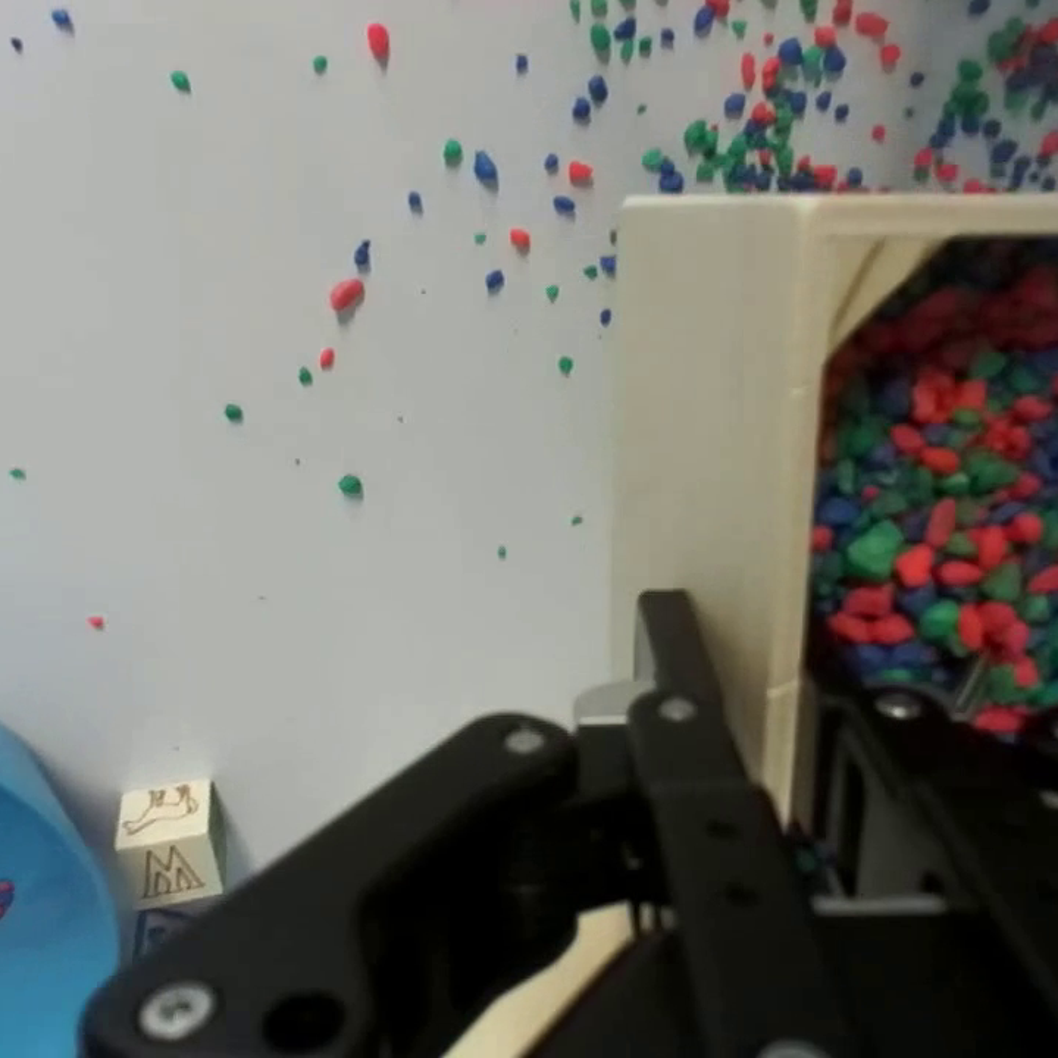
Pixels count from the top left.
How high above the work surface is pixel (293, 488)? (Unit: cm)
Its height is 0.0 cm.
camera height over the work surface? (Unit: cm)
It's 32.1 cm up.
